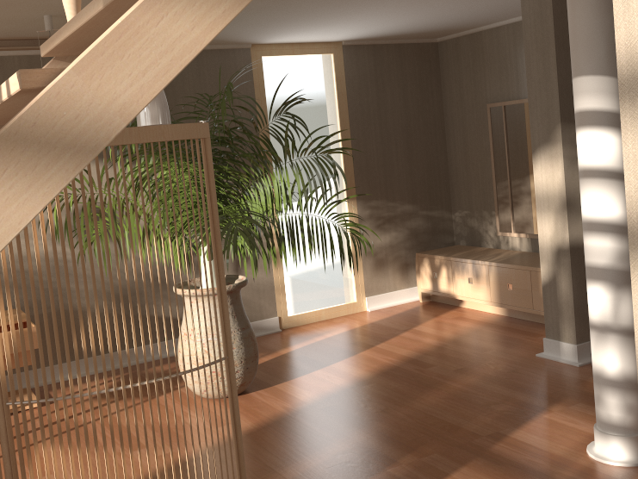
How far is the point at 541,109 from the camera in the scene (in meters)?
4.86

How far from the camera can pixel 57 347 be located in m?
2.23

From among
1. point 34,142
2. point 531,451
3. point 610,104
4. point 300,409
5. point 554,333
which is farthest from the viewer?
point 554,333

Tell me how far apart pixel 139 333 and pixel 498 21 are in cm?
388

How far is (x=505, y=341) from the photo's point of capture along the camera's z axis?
5.56 meters

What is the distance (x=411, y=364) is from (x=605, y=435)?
1.81 metres

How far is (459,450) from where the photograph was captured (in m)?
3.78

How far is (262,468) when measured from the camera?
148 inches

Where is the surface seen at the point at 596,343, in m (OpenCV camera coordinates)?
(1.24, 0.46, 3.50)

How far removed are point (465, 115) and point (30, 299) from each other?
4078 millimetres

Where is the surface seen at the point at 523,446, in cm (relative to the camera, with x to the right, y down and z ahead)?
(98, 99, 375)

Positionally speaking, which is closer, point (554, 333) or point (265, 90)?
point (554, 333)

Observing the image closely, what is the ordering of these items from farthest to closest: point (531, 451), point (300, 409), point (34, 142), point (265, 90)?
1. point (265, 90)
2. point (300, 409)
3. point (531, 451)
4. point (34, 142)

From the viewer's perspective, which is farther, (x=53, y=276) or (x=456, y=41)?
(x=456, y=41)

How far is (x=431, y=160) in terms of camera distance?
7221 mm

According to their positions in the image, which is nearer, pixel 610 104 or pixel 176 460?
pixel 610 104

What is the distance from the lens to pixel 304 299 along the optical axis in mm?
6620

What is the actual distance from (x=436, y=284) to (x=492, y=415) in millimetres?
2710

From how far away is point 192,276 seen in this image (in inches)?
239

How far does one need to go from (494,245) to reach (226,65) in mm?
2872

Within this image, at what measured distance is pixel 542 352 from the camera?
5.18 m

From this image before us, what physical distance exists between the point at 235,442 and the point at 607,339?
180 centimetres

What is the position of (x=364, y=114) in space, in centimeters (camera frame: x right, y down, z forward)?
(41, -112, 681)
